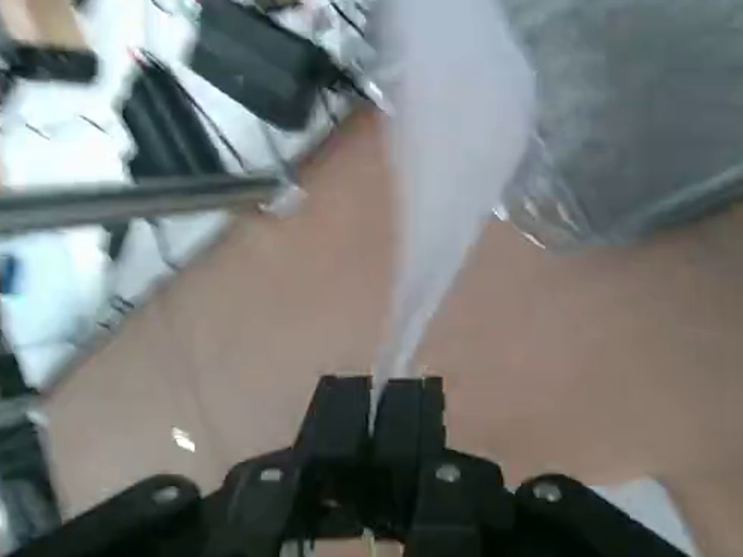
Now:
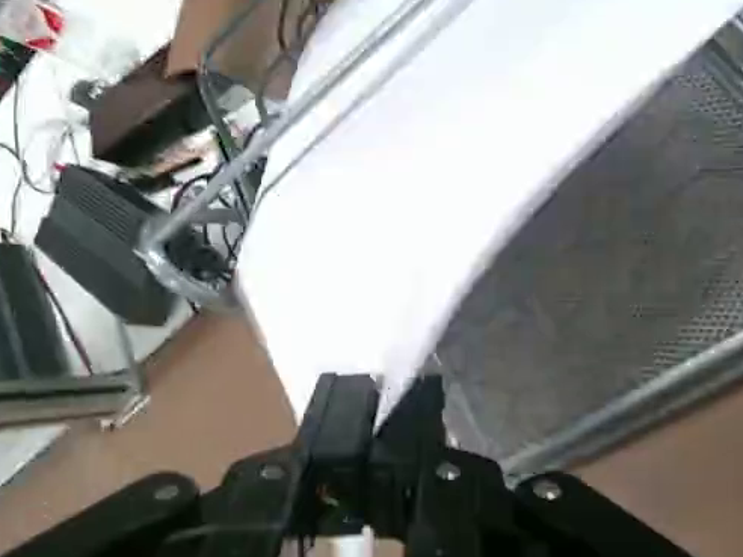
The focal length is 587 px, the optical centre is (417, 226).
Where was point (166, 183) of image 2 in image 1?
[292, 3]
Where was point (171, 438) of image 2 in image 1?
[324, 220]
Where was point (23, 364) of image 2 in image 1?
[193, 164]
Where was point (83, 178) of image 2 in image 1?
[225, 7]
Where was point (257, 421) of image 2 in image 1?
[396, 206]
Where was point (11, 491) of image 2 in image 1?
[194, 259]
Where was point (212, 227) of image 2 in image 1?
[342, 47]
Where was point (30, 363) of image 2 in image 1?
[198, 163]
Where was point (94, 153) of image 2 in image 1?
out of view
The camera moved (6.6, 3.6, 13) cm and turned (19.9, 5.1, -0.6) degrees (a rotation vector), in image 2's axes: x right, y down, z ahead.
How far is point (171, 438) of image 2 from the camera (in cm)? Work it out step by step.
Match in image 1: (324, 220)
Lens distortion: small
With the camera's turn undone = (324, 220) rotated by (-19.9, -5.1, 0.6) degrees = (261, 432)
Shift in x = 261 - 171 = 90 px
Pixels from centre = 261 - 417 = -156 px
Depth = (focal length * move right - pixels from centre * move ahead) / shift = (587 * 6.6 - (-156) * 13) / 90 = (3874.2 - (-2028)) / 90 = 5902.2 / 90 = 65.6 cm
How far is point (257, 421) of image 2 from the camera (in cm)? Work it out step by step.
Match in image 1: (396, 206)
Lens distortion: small
With the camera's turn undone = (396, 206) rotated by (-19.9, -5.1, 0.6) degrees = (340, 416)
Shift in x = 340 - 257 = 83 px
Pixels from centre = 340 - 417 = -77 px
Depth = (focal length * move right - pixels from centre * move ahead) / shift = (587 * 6.6 - (-77) * 13) / 83 = (3874.2 - (-1001)) / 83 = 4875.2 / 83 = 58.7 cm
